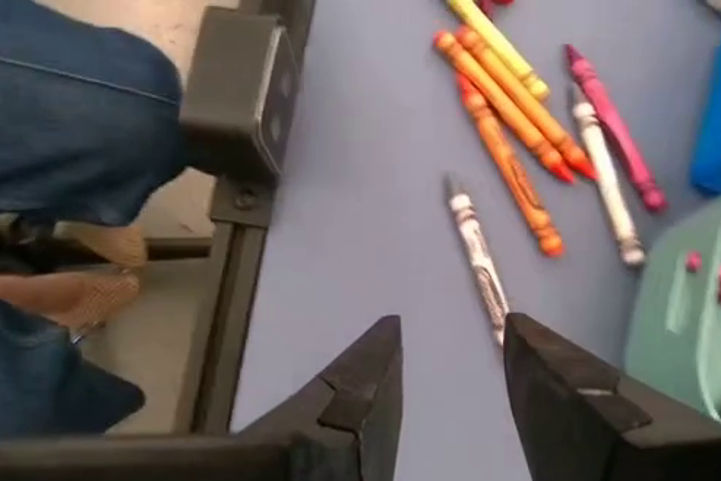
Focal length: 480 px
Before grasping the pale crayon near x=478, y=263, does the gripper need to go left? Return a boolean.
false

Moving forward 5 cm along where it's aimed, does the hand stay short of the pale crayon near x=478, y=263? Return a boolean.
true

